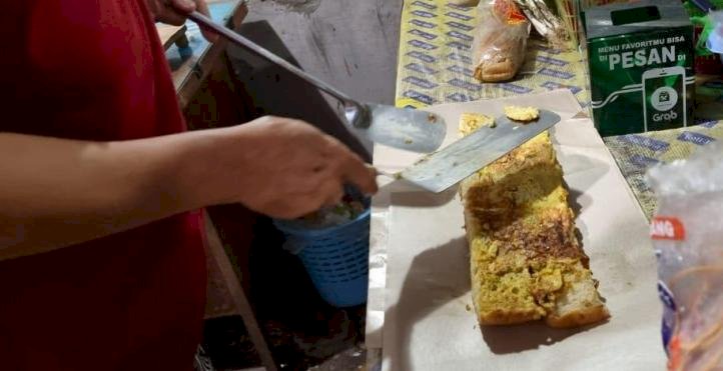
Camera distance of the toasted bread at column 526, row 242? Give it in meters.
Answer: Approx. 0.951 meters
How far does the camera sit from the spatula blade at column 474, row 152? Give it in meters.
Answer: Approx. 0.991 meters
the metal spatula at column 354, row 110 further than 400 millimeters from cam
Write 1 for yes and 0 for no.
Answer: 1
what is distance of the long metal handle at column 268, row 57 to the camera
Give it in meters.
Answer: Approx. 0.979 meters
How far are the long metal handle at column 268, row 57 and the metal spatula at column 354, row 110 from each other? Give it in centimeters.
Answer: Approx. 10.0 centimeters
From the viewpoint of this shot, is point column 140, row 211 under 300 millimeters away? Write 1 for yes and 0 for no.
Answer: 0
